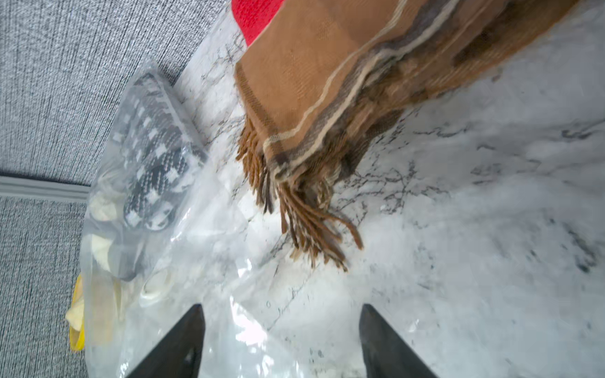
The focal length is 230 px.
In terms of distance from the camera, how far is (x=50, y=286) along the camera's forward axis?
61.1 cm

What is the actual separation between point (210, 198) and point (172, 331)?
0.909 feet

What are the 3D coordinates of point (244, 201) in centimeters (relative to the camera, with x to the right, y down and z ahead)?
(-7.3, 1.4, 28.5)

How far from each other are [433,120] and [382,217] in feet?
0.236

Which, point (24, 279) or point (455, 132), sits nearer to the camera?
point (455, 132)

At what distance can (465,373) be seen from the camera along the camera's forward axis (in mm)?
141

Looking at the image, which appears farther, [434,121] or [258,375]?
[258,375]

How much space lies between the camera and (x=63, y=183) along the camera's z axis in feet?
2.296

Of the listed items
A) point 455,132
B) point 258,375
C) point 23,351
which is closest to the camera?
point 455,132

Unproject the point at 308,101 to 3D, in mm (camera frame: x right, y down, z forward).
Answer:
(4, -62, 179)

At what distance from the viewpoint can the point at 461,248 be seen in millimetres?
151

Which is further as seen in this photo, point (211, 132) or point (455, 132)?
point (211, 132)

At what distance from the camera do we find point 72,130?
0.537 meters

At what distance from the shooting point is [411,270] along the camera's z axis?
0.542 feet

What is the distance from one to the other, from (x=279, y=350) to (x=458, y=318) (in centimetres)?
15.8

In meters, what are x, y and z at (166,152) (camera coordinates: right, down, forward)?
(-0.189, -0.047, 0.311)

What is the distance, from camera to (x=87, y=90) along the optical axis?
463 millimetres

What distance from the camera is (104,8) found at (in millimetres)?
357

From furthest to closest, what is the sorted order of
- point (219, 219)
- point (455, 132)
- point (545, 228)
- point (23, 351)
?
1. point (23, 351)
2. point (219, 219)
3. point (455, 132)
4. point (545, 228)

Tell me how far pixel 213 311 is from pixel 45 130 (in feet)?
2.011

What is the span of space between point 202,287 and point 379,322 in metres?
0.301

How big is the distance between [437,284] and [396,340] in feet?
0.319

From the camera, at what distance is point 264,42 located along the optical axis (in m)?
0.218
